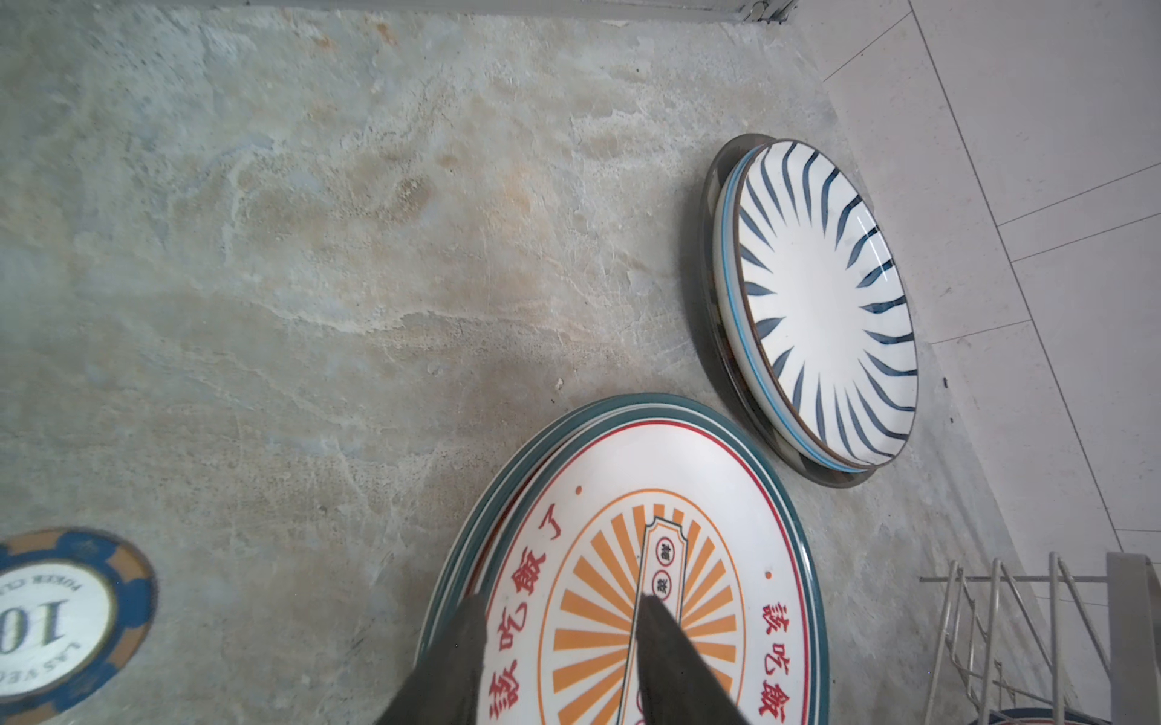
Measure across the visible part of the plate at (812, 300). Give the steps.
True size ≈ 18.9 cm
Edge pixels: (762, 147), (865, 469)
Apparent size = √((865 - 762)² + (469 - 147)²) = 338 px
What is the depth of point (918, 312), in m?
0.47
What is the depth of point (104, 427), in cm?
10.5
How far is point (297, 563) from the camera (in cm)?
12.0
